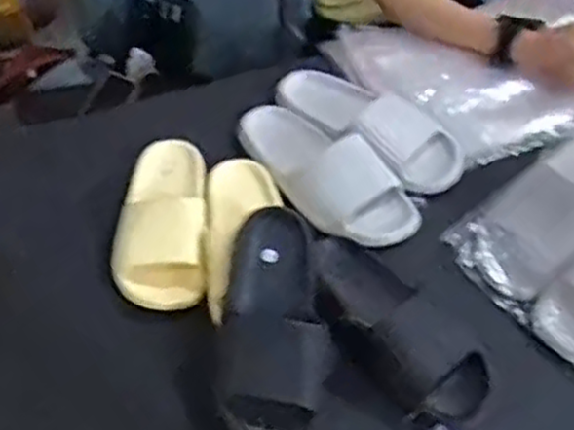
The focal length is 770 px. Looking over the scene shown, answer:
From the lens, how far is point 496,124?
40.39 inches

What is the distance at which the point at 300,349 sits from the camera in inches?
30.76

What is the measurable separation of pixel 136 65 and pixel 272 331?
864mm

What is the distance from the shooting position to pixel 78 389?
0.808 m

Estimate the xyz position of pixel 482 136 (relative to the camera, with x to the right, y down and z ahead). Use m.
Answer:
(0.254, -0.102, 1.009)

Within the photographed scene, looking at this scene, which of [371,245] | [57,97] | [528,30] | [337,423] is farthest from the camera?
[57,97]

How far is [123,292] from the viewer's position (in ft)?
2.809

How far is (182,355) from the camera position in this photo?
81.2 cm

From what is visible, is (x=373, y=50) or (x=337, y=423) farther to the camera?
(x=373, y=50)

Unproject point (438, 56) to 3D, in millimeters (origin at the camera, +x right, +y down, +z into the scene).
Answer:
(218, -229, 1123)

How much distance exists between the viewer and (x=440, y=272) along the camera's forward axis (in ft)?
2.846

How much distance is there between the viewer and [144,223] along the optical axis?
2.829 ft

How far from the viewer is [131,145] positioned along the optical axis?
4.344ft

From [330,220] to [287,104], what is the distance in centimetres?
21.2

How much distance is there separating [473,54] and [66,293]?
2.286ft

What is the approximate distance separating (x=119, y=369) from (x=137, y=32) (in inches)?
33.59

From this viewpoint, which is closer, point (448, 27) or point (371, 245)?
point (371, 245)

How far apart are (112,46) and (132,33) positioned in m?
0.051

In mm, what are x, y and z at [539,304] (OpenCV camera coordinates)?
(275, 98, 851)

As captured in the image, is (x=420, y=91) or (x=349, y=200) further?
(x=420, y=91)

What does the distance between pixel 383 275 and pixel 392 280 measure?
0.037ft

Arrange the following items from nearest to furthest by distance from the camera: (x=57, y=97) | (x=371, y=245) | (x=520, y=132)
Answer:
(x=371, y=245)
(x=520, y=132)
(x=57, y=97)

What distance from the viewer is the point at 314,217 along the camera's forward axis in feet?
3.019
